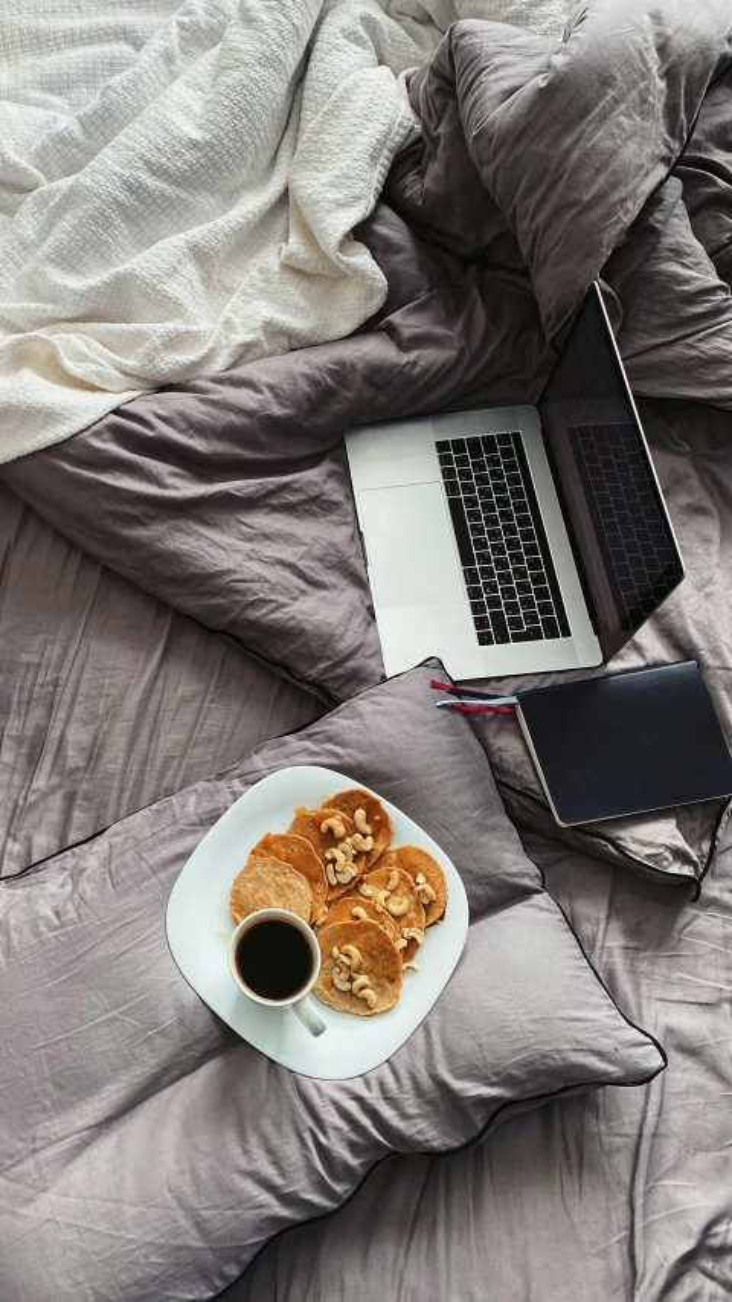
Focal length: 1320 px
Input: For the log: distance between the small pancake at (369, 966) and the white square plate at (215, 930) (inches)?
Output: 6.2 inches.
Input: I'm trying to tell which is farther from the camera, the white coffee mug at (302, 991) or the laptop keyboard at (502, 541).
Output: The laptop keyboard.
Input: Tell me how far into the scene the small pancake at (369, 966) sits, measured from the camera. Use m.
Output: 1.311 meters.
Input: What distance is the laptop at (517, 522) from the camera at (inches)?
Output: 61.4 inches.
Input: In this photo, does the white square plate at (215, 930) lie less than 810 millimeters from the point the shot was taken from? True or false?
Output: False.
